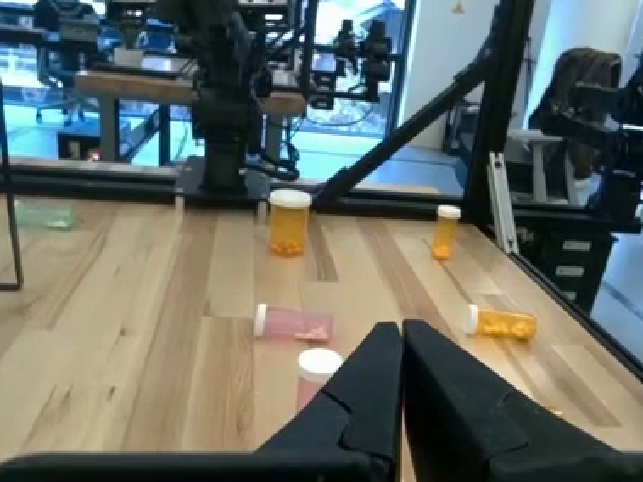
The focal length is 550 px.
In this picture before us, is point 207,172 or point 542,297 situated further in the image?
point 207,172

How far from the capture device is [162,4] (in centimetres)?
52.6

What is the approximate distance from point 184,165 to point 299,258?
0.315 meters

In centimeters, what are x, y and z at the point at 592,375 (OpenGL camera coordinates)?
(23.0, -11.4, -45.0)

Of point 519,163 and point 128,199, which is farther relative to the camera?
point 519,163

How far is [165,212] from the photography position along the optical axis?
0.712 meters

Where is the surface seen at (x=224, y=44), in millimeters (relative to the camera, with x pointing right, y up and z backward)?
(-101, 205, -584)

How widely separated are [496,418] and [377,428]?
0.015 meters

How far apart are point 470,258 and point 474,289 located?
0.096 meters

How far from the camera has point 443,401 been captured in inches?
2.85

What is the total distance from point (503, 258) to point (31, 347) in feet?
1.741

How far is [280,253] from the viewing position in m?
0.626

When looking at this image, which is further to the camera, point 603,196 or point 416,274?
point 603,196

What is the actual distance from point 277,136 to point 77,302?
1.655 meters

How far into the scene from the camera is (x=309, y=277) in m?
0.576

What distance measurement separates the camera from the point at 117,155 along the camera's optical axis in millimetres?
2077

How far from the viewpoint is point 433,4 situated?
4.575 m

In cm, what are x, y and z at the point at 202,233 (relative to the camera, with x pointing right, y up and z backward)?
(-14.1, 0.9, -66.3)

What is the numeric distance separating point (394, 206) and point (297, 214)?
22.2 centimetres

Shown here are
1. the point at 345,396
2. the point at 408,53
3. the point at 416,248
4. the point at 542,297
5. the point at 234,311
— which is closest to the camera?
the point at 345,396

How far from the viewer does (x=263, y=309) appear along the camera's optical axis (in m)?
0.462

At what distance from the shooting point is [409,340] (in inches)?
3.71

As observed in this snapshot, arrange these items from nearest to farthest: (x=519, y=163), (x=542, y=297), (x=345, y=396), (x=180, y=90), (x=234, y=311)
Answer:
1. (x=345, y=396)
2. (x=234, y=311)
3. (x=542, y=297)
4. (x=180, y=90)
5. (x=519, y=163)
